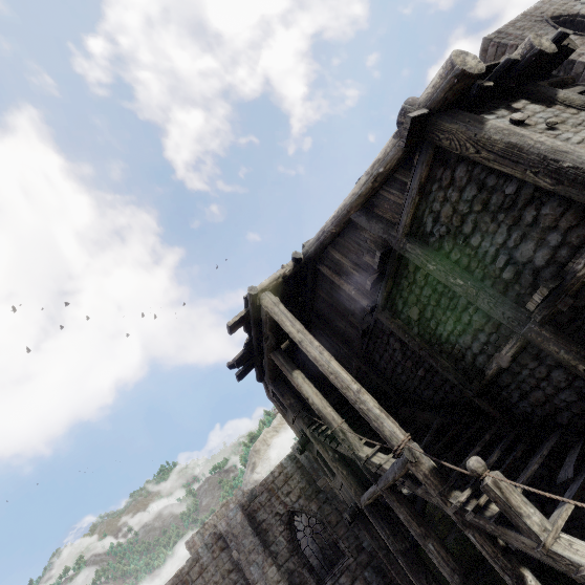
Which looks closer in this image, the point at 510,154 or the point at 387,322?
the point at 510,154

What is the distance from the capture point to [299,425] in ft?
42.1

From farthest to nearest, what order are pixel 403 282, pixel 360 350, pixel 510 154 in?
pixel 360 350, pixel 403 282, pixel 510 154

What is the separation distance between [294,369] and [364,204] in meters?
5.39

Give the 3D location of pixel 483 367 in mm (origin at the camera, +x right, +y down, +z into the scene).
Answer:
(3919, 1526, 6673)

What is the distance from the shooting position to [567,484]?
6.27m

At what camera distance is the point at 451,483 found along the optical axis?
6.01 metres

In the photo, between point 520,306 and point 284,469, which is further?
point 284,469

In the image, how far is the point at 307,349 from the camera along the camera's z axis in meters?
8.20

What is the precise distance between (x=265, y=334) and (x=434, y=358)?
488cm

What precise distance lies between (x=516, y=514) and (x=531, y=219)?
13.8ft

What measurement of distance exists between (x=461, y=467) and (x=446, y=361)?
7.22 feet

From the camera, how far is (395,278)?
7740 mm

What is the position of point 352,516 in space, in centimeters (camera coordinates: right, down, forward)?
(199, 726, 1085)

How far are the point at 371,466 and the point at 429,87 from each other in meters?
8.05

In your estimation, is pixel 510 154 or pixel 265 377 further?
pixel 265 377

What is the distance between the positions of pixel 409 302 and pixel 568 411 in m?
3.48

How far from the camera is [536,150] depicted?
4217mm

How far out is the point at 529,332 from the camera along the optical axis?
17.5ft

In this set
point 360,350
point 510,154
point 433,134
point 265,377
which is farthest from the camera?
point 265,377

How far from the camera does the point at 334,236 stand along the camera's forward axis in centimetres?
885

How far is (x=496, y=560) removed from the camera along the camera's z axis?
5.45m

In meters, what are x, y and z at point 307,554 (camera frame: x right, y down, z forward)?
(0.97, 15.58, 20.08)
